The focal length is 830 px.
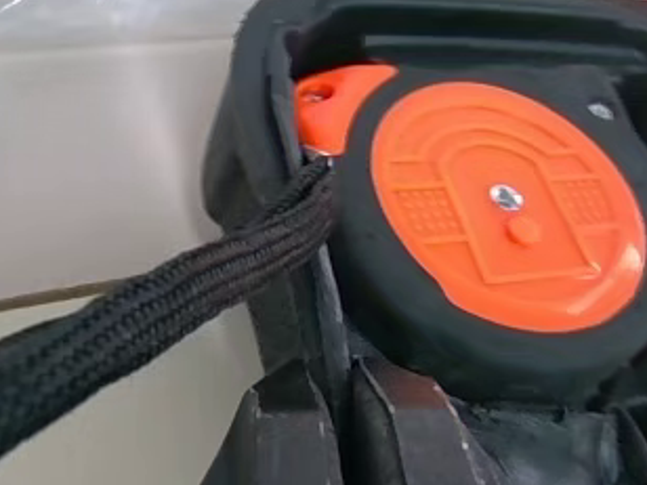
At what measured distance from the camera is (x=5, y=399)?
0.198 ft

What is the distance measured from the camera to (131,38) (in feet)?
0.476

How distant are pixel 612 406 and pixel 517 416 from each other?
0.049ft

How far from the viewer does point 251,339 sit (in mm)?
122

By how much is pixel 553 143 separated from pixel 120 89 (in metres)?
0.070

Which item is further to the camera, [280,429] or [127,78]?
[127,78]

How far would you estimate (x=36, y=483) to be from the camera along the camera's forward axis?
0.337 ft

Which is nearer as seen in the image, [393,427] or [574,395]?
[393,427]

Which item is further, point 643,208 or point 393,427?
point 643,208

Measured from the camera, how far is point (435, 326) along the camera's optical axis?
10.4 centimetres

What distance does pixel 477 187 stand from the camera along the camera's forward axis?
0.119 meters

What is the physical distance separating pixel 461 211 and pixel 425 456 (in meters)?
0.051

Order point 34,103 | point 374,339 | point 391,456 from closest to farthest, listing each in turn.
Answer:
1. point 391,456
2. point 374,339
3. point 34,103

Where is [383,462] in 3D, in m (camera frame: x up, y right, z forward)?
(-0.019, 0.005, 0.071)

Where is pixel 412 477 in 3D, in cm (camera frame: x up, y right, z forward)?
(-2.0, 0.7, 6.8)

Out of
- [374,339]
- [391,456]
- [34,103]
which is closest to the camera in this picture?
[391,456]

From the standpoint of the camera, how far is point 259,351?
0.112 metres

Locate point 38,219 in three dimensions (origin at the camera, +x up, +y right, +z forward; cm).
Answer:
(0.3, -4.3, 12.5)

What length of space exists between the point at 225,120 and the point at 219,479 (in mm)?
62

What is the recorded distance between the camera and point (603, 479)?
10.9 centimetres

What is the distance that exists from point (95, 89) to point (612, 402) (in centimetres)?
9.4

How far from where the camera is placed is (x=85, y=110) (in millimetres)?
137

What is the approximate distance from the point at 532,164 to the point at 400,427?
0.062 m
